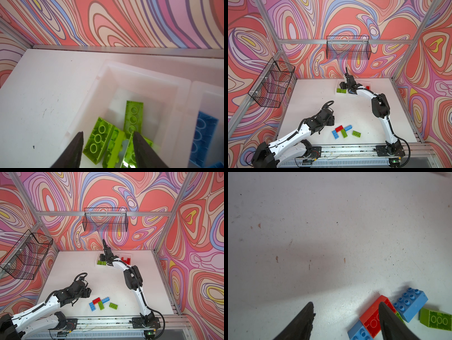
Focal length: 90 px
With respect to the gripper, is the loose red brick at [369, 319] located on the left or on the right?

right

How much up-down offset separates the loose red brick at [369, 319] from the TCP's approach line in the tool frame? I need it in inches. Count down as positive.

+3.5

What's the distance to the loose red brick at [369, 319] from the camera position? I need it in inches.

6.8

